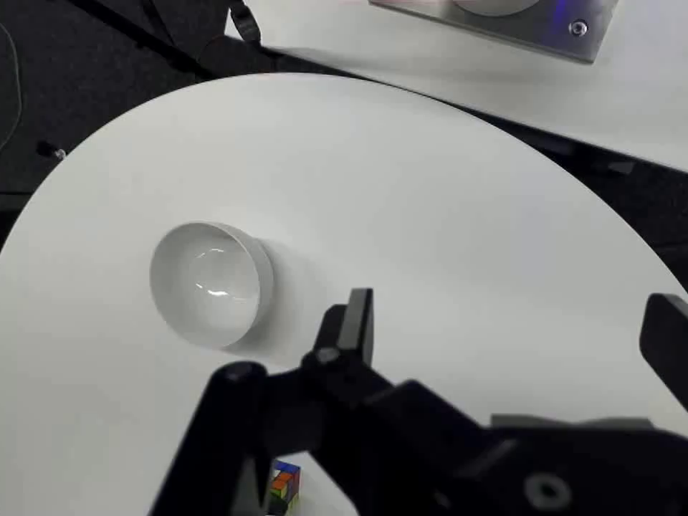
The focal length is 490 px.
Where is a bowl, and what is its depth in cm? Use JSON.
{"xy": [211, 271], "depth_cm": 64.0}
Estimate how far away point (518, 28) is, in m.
0.502
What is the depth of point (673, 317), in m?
0.145
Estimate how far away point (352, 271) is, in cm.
60.6
